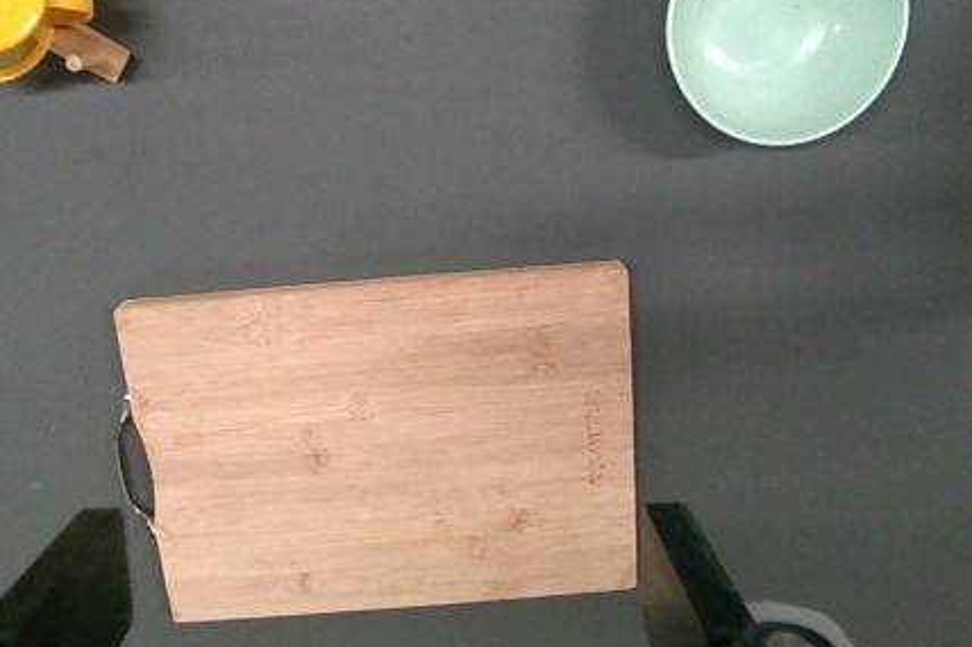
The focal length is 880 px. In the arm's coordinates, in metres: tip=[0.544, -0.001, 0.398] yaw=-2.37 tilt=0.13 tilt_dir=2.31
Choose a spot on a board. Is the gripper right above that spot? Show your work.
Board: pixel (391, 437)
Where the gripper would land: (429, 189)
Gap right in the picture ≈ -0.028 m
Gap up in the picture ≈ -0.164 m
Picture right, in the arm's axes = (cos(yaw), sin(yaw)) = (cos(-2.37), sin(-2.37)) = (-0.717, -0.697)
Picture up, in the arm's axes = (-sin(yaw), cos(yaw)) = (0.697, -0.717)
Move = gap right * picture right + gap up * picture up = -0.028 * (-0.717, -0.697) + (-0.164) * (0.697, -0.717) = (-0.094, 0.137) m
Target = tip + move = (0.544, -0.001) + (-0.094, 0.137) = (0.450, 0.136) m
Length of the move = sqrt((-0.094)^2 + 0.137^2) = 0.166 m
Lined up (within 0.02 m)? 0.166 >= 0.02, so no
